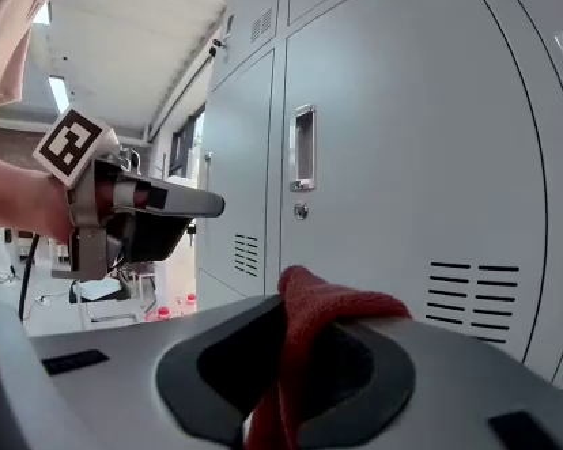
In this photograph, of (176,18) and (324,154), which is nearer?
(324,154)

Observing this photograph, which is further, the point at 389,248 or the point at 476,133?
the point at 389,248

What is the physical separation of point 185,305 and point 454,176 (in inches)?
62.43

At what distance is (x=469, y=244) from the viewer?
119 millimetres

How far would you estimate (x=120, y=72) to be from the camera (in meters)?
1.931

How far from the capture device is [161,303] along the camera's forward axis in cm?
149.1

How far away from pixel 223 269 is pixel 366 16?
0.454 metres

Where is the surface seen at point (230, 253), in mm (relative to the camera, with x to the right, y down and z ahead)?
(-92, 53, 372)

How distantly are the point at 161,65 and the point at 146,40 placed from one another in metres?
0.493

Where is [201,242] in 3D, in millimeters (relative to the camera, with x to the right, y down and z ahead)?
(-187, 44, 473)

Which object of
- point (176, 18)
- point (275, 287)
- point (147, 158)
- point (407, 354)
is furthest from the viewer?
point (147, 158)

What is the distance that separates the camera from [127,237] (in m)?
0.194

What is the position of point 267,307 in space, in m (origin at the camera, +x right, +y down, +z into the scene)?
(-0.007, 0.040, 0.098)

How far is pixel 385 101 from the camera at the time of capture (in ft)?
0.513

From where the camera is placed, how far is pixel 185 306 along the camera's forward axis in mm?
1347

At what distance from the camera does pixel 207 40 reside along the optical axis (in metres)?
1.512

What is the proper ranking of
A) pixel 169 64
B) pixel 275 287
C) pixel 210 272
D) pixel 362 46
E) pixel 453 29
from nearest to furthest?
pixel 453 29
pixel 362 46
pixel 275 287
pixel 210 272
pixel 169 64

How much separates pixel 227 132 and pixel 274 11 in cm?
26.9

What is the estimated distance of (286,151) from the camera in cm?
25.9

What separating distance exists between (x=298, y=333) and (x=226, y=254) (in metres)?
0.315

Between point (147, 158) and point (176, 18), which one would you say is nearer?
point (176, 18)

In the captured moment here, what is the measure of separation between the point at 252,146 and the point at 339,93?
169mm

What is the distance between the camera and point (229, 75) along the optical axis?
0.393 meters
